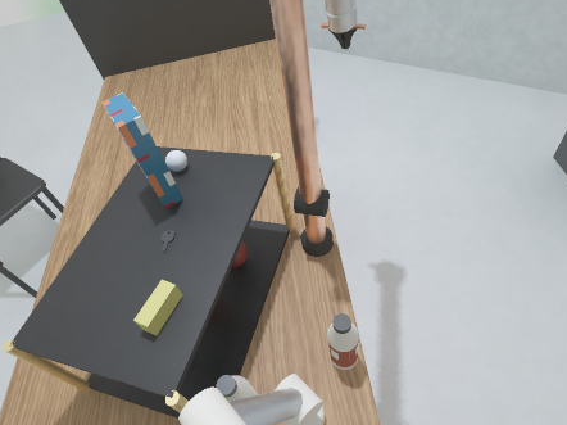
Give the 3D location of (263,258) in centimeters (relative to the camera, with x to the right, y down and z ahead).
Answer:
(-4.7, 11.0, 91.2)

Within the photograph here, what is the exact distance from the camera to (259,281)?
2.863 ft

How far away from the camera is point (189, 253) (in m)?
0.669

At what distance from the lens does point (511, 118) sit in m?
2.242

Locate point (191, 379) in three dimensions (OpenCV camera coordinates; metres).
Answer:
(-0.182, 0.331, 0.750)

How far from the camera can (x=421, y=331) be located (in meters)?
1.548

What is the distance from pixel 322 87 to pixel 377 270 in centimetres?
144.8

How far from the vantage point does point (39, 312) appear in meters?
0.635

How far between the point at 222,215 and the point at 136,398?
0.403 m

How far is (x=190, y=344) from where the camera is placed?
560 millimetres

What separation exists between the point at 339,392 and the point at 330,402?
0.025m

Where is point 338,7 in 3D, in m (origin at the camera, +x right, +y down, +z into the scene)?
(0.109, -0.413, 0.837)

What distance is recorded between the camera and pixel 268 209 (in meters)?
1.023

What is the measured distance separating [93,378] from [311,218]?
22.13 inches

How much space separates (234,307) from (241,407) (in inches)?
15.13

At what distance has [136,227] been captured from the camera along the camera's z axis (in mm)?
727

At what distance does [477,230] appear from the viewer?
1813mm
